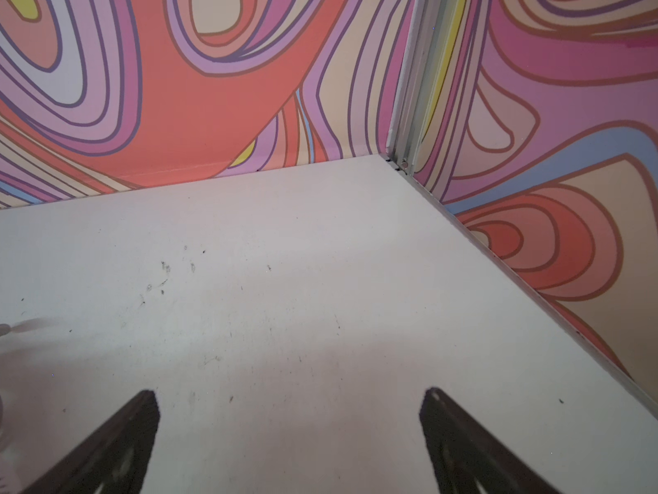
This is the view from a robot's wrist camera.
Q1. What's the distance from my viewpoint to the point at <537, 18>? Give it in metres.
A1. 0.276 metres.

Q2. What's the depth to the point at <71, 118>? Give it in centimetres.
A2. 30.3 centimetres.

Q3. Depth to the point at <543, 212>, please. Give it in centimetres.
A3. 30.2 centimetres.

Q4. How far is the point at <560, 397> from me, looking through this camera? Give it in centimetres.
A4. 19.8 centimetres.

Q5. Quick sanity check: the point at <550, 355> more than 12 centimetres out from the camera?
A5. Yes.

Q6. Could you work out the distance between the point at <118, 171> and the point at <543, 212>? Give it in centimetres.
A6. 51.3 centimetres.

